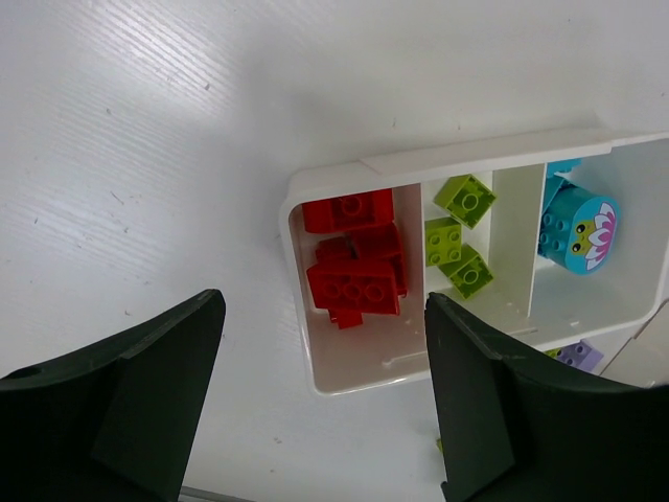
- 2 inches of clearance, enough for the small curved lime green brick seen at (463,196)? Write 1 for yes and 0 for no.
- 1
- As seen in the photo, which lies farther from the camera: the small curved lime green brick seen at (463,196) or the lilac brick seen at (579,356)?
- I'd go with the lilac brick.
